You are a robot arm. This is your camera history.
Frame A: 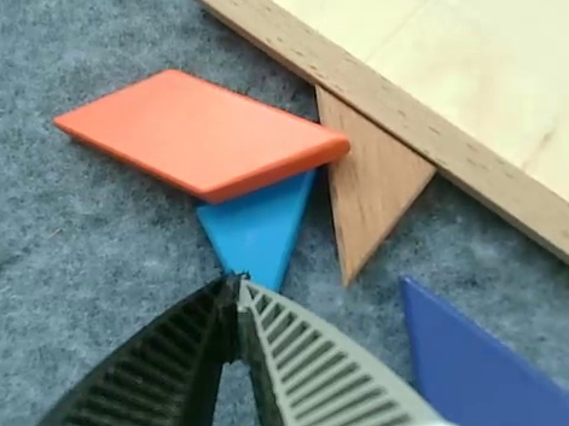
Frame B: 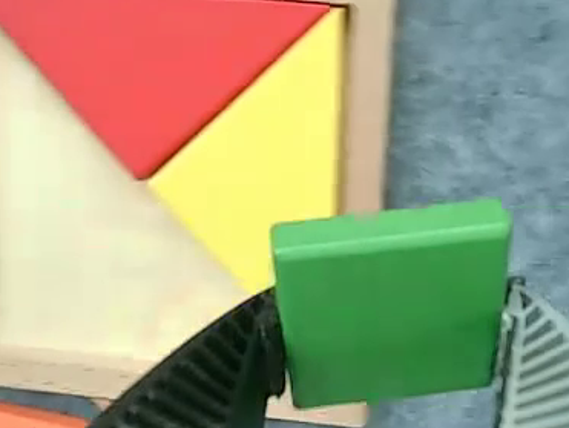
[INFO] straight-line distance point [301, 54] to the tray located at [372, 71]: 18 mm
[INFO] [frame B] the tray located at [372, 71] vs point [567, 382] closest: point [567, 382]
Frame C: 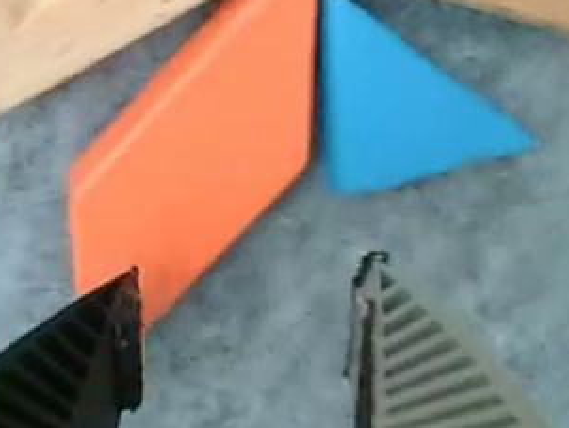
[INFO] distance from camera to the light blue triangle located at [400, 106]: 130 mm
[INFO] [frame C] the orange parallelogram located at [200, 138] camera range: 119 mm
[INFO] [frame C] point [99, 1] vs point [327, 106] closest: point [99, 1]
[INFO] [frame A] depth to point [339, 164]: 122 mm
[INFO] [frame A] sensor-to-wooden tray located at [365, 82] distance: 123 mm
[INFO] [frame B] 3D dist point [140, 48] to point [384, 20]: 61 mm
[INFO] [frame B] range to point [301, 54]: 171 mm
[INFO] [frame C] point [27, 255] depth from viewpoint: 129 mm
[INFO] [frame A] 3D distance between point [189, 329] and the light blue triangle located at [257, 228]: 30 mm
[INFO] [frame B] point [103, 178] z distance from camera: 190 mm
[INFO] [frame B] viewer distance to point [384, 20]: 170 mm
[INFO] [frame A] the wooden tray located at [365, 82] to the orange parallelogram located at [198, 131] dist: 39 mm
